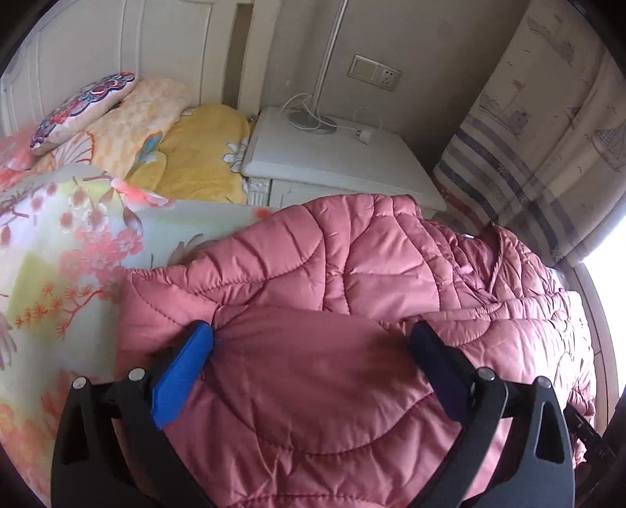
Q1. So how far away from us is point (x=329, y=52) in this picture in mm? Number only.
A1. 491

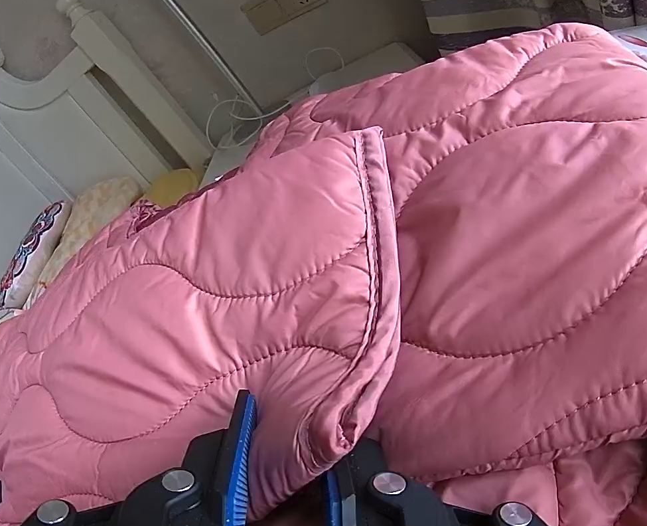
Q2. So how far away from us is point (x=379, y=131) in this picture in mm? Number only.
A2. 146

